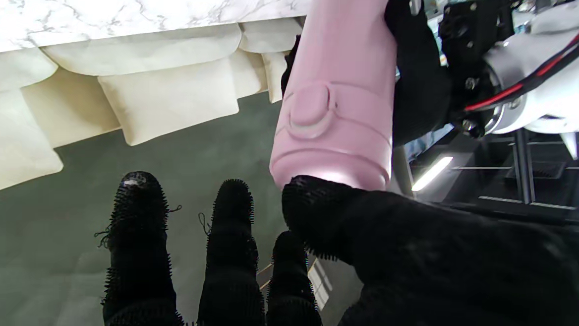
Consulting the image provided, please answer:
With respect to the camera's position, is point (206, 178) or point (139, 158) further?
point (206, 178)

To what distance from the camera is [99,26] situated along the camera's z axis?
364 mm

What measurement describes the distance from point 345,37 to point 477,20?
12.7 cm

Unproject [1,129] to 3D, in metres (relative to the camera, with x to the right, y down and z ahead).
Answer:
(-0.464, -0.054, 0.420)

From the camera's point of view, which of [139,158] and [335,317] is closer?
[139,158]

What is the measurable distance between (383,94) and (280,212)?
2.446 ft

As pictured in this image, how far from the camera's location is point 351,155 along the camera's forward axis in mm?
128

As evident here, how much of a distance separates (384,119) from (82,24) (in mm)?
409

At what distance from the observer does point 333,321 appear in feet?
2.821

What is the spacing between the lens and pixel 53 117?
1.552 feet

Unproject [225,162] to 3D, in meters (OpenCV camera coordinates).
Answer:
(-0.175, -0.003, 0.741)

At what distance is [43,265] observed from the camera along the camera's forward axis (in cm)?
43.3

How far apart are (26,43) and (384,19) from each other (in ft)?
1.447

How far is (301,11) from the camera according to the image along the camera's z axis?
0.641 m

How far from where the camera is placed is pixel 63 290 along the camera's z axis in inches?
17.61

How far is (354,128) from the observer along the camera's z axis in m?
0.131

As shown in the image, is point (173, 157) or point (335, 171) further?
point (173, 157)

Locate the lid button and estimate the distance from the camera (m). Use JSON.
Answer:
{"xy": [309, 106], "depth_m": 0.135}
